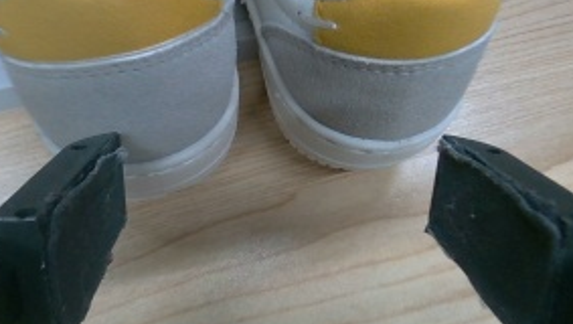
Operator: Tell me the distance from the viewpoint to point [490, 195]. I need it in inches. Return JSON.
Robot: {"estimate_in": 3.3}
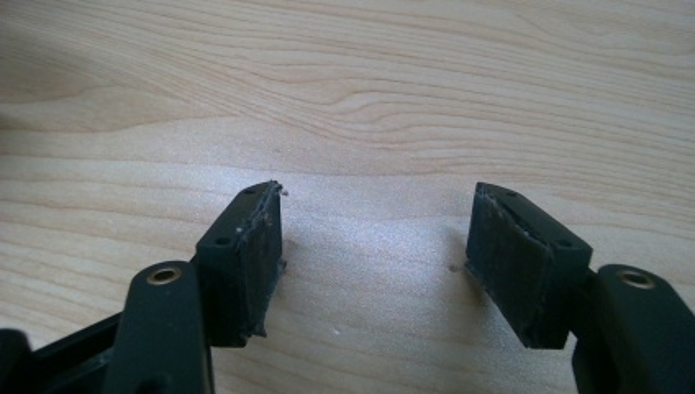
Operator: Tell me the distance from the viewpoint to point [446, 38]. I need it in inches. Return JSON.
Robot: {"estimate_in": 6.1}
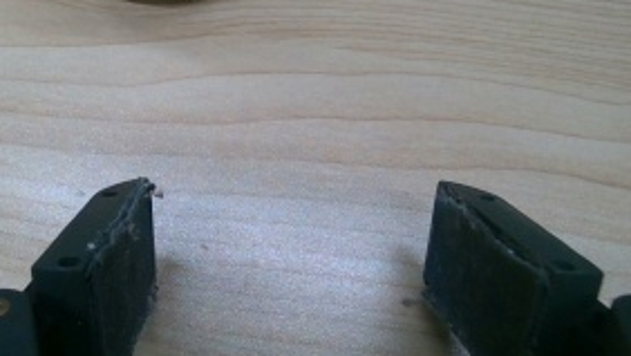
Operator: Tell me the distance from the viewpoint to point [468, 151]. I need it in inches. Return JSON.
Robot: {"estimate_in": 5.2}
